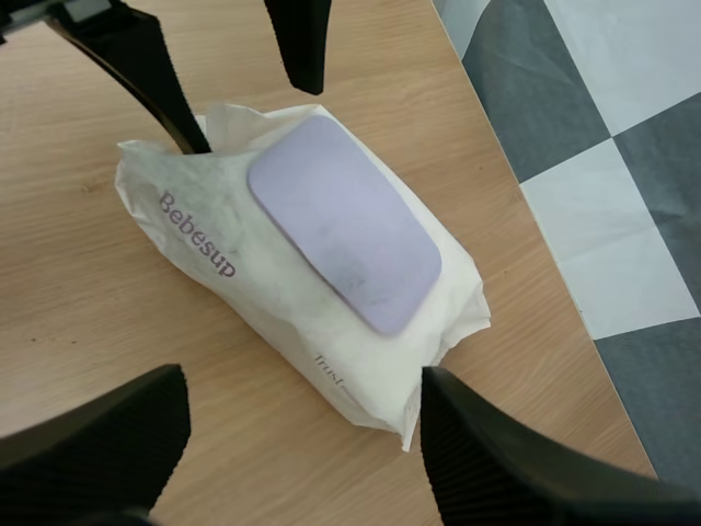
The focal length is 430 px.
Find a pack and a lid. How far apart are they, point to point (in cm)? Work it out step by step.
Pack: pixel (220, 258), depth ≈ 20.0 cm
Lid: pixel (345, 225), depth ≈ 21.1 cm
Difference across the image ≈ 6.1 cm
Depth difference = 21.1 - 20.0 = 1.1 cm
Total distance = √(difference across the image² + depth difference²) = √(6.1² + 1.1²) = 6.2 cm
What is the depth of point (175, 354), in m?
0.236
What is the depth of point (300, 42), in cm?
21.2
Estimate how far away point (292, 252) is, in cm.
20.1
